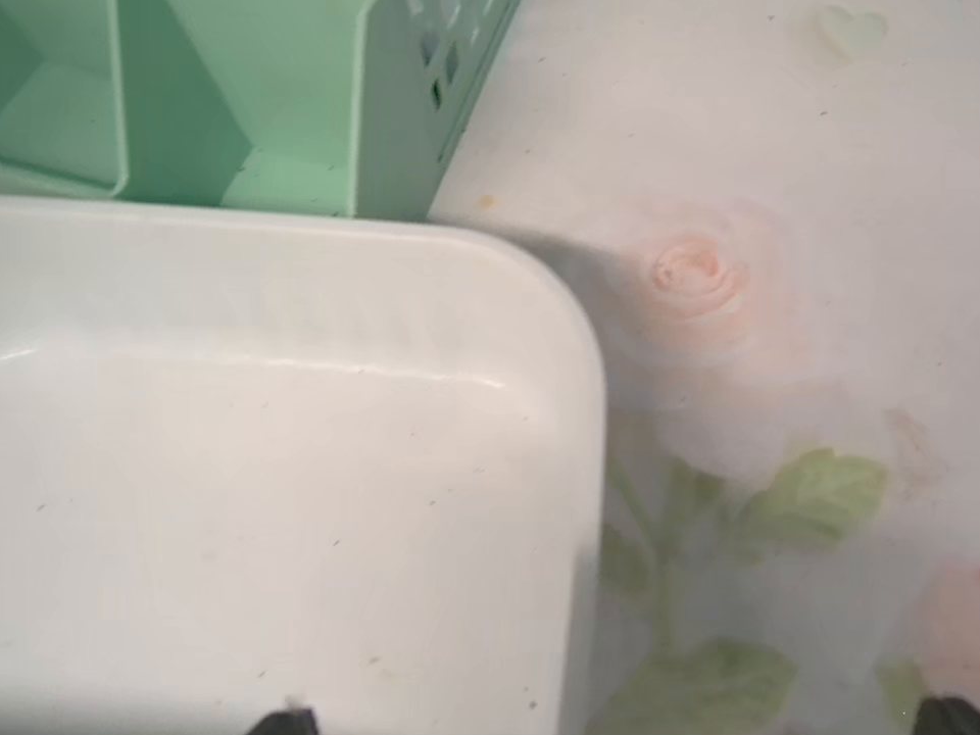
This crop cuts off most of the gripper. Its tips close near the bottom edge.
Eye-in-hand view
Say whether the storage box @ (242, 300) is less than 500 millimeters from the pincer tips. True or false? True
